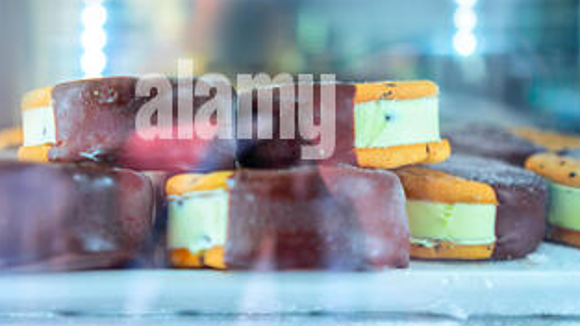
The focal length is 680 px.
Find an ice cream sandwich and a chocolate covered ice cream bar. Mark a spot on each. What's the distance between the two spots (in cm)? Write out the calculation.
Ice cream sandwich: pixel (30, 215), depth ≈ 23.8 cm
Chocolate covered ice cream bar: pixel (288, 219), depth ≈ 24.2 cm
Gap in the image plane ≈ 9.0 cm
Depth gap = 24.2 − 23.8 = 0.4 cm
Distance = √(gap in the image plane² + depth gap²) = √(9.0² + 0.4²) = 9.0 cm
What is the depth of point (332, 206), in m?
0.24
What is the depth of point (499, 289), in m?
0.24
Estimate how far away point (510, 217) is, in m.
0.29
